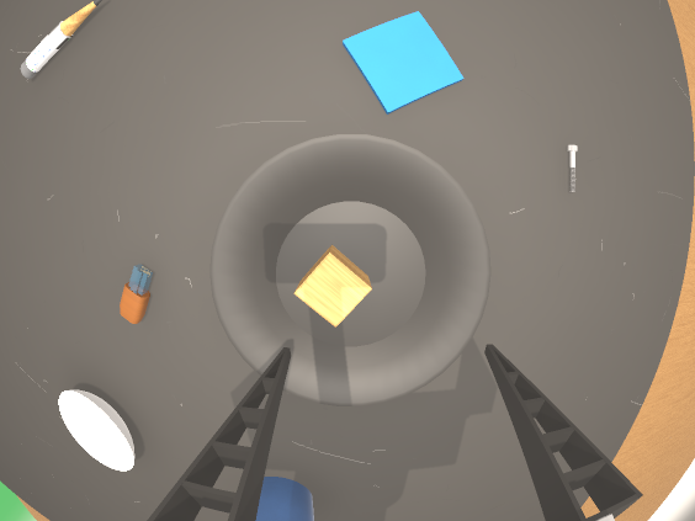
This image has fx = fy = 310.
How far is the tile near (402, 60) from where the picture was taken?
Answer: Somewhere near 14.4 centimetres.
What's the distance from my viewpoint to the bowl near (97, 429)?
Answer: Roughly 19.5 centimetres from the viewpoint.
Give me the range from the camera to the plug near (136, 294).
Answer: It's roughly 16.0 centimetres from the lens.
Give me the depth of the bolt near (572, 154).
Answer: Approximately 15.3 centimetres.
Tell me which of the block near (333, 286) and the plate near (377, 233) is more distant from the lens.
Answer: It would be the plate.
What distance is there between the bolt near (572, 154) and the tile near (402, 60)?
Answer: Close to 12.1 centimetres.
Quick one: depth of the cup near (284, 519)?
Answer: Approximately 16.1 centimetres.
